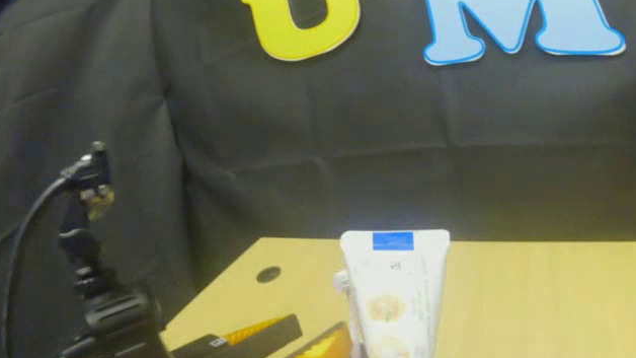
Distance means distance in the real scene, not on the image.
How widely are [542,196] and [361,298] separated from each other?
1.796 ft

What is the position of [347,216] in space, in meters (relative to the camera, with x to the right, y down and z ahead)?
(0.074, 0.105, 0.805)

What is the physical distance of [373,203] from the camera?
0.750m

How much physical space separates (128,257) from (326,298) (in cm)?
84.6

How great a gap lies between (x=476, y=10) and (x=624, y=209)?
0.494 meters

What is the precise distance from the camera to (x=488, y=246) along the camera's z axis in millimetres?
511

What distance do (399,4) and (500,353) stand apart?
70.4 cm

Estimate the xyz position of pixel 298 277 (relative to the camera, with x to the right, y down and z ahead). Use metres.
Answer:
(-0.043, 0.208, 0.595)

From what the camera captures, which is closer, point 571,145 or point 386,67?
point 571,145

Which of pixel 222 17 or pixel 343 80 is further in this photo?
pixel 222 17

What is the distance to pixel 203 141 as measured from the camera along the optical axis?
968 mm

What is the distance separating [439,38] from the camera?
54.5 centimetres

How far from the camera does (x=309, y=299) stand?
51.1cm

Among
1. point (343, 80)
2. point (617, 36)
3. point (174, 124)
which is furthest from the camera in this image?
point (174, 124)

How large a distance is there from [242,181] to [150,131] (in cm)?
39.8

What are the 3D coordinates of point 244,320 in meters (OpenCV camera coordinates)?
(-0.138, 0.262, 0.500)

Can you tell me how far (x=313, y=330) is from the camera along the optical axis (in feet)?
1.403

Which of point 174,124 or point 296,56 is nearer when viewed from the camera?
point 296,56

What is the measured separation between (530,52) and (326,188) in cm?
57.3

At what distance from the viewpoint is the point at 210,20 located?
0.841 m

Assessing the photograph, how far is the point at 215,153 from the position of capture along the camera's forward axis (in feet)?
3.137

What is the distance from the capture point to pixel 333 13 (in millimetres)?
665

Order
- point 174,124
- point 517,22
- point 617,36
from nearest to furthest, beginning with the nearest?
1. point 617,36
2. point 517,22
3. point 174,124
